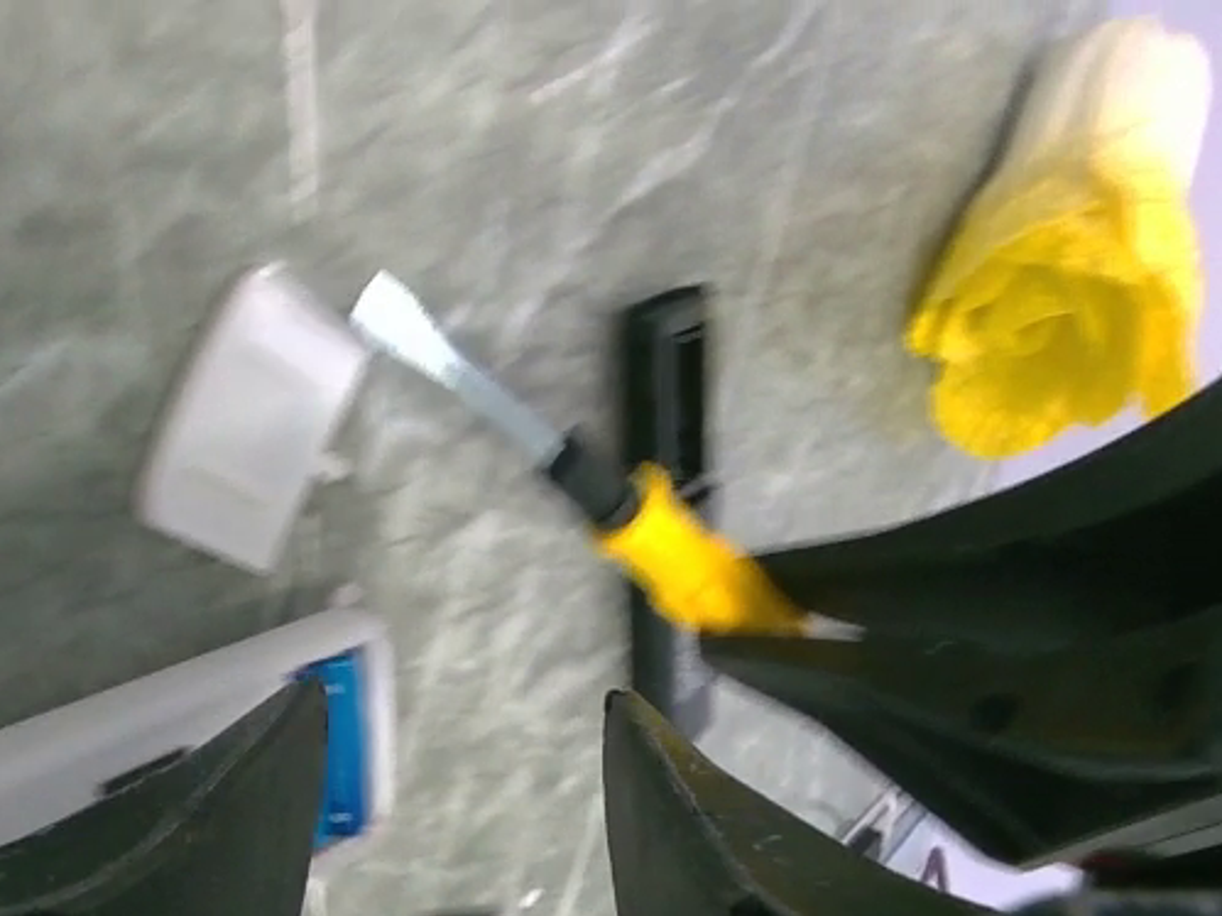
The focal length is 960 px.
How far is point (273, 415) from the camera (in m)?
0.18
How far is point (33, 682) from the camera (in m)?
0.16
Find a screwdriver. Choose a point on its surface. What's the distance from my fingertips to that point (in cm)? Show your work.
Where the fingertips would meet: at (463, 708), depth: about 14.9 cm
Screwdriver: at (696, 581), depth: about 19.9 cm
Ahead = object depth - fingertip depth = 19.9 - 14.9 = 5.0 cm
Right of the fingertips: about 4.6 cm
Down from the fingertips: about -2.0 cm
Straight-line distance = sqrt(ahead^2 + right^2 + down^2) = sqrt(5.0^2 + 4.6^2 + (-2.0)^2) = 7.1 cm
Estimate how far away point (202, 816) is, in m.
0.09
